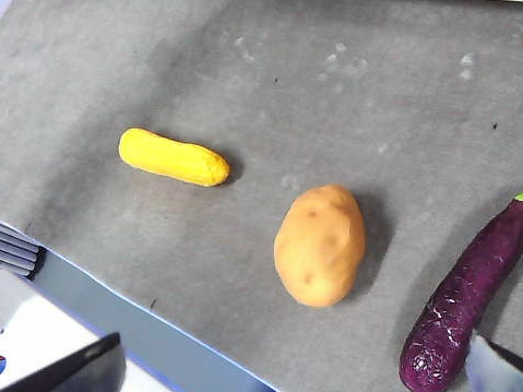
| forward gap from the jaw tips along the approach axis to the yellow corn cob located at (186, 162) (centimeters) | 34.1 |
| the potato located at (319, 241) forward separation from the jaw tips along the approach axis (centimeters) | 20.8 |
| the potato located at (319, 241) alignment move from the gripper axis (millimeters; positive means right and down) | +15, +46 |
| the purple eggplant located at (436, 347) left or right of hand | right |
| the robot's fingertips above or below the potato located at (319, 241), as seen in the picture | below |
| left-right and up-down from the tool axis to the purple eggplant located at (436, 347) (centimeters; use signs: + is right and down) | +8.7, +9.6 |
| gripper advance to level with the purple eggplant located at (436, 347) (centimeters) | 15.1 |
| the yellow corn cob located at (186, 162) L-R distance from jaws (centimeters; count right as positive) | -10.3 |
